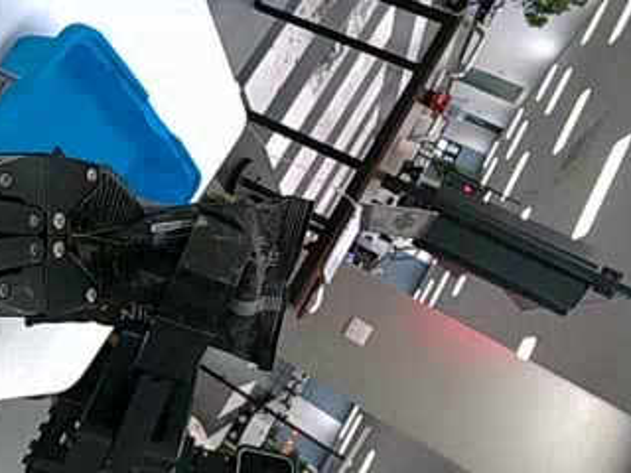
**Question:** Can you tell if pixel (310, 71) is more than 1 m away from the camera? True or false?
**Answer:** true

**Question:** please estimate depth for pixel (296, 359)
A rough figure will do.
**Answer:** The camera is 2.4 m from pixel (296, 359).

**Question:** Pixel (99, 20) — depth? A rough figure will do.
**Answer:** Looks like 0.4 m.

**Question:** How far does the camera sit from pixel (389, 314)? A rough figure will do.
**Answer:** About 2.4 m from the camera.

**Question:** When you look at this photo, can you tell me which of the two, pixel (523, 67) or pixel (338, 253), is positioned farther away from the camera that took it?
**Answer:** Pixel (523, 67) is the farther one.

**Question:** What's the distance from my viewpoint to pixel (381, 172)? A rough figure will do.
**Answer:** Close to 1.6 m.

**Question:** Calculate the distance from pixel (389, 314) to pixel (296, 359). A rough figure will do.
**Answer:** I'd say 0.6 m.

